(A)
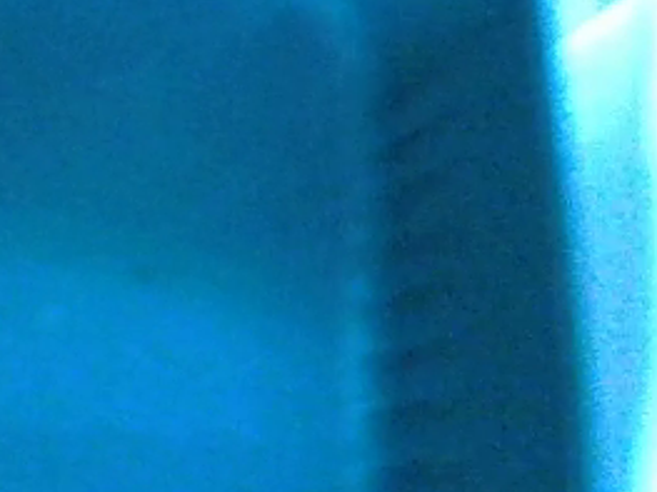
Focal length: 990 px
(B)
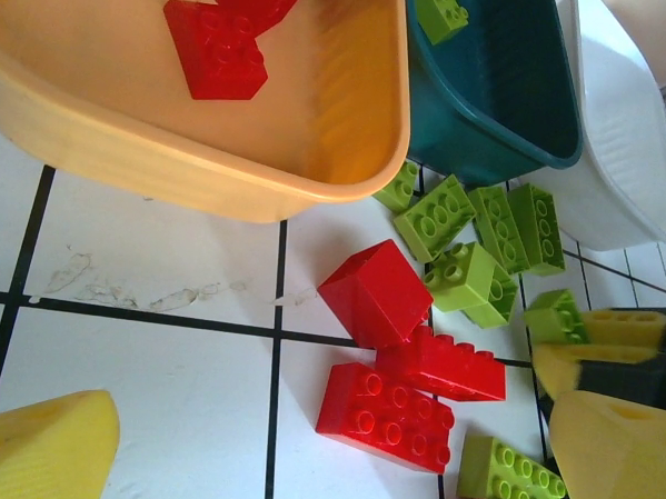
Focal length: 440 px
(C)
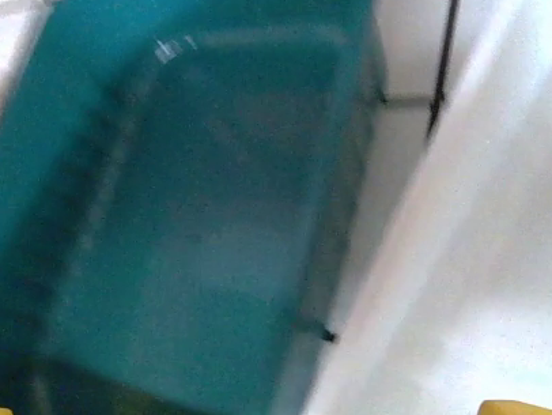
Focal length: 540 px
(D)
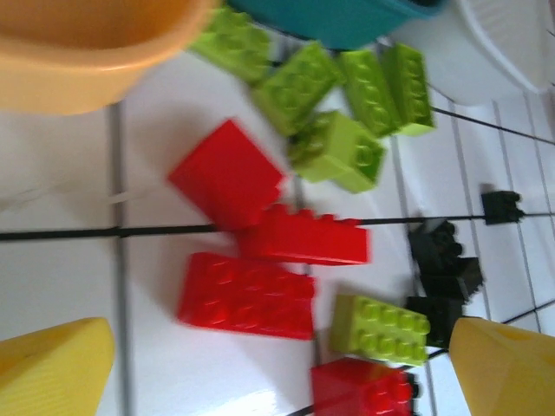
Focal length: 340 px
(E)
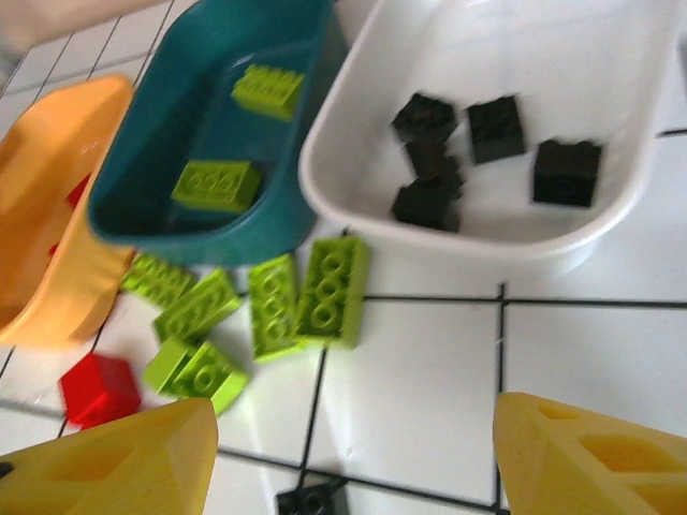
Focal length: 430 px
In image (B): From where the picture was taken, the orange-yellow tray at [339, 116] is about 8.8 in away.
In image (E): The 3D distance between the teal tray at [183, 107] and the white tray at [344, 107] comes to 7.4 in.
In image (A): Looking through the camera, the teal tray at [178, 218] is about 10.1 in away.
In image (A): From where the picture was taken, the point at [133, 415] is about 9.2 in away.
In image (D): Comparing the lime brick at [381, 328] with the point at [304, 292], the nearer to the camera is the point at [304, 292].
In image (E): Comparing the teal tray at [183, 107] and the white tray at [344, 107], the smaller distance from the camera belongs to the white tray.
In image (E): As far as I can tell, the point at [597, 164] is 8.1 in from the camera.
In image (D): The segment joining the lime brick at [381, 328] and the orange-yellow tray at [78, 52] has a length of 7.5 in.
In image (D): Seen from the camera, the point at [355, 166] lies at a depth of 8.2 in.
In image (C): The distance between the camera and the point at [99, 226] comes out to 10.7 in.
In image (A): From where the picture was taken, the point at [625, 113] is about 11.4 in away.
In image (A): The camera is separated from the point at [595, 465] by 8.9 in.
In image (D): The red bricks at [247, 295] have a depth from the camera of 5.9 in.
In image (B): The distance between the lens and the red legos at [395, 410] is 7.8 in.
